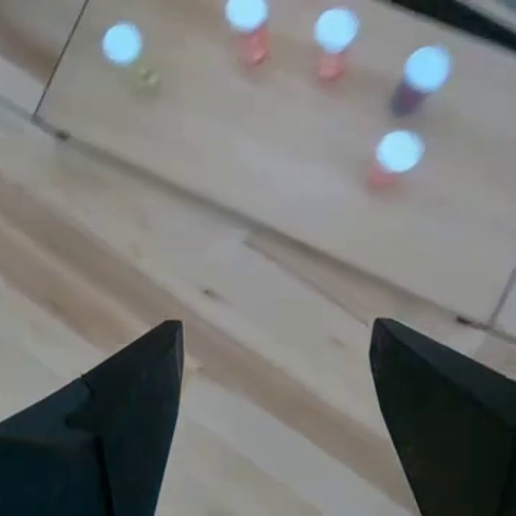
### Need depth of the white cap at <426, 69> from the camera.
298 mm

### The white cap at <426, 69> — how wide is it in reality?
27 mm

